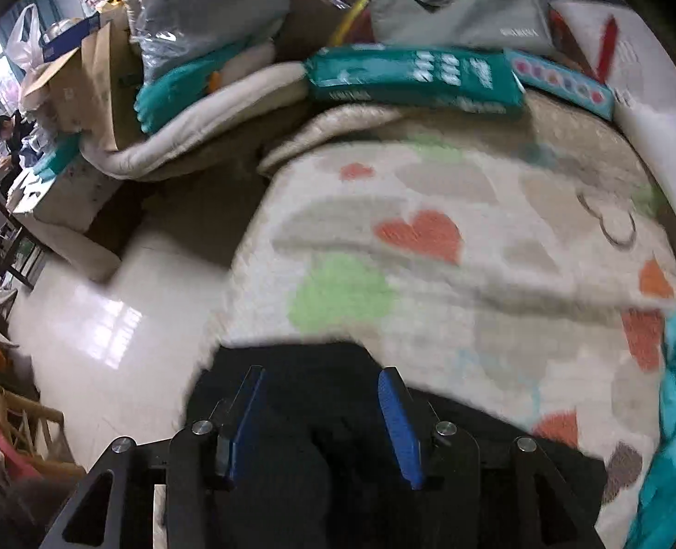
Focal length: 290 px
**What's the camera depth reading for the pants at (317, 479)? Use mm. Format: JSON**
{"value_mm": 177}

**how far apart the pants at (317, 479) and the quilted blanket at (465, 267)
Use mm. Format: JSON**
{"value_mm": 231}

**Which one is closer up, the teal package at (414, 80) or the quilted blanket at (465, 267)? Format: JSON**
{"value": "quilted blanket"}

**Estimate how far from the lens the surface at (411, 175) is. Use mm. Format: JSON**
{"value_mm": 347}

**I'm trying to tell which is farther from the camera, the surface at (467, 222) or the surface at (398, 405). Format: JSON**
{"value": "surface at (467, 222)"}

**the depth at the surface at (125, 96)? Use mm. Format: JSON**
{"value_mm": 420}

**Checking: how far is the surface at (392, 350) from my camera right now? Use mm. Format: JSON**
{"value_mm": 244}

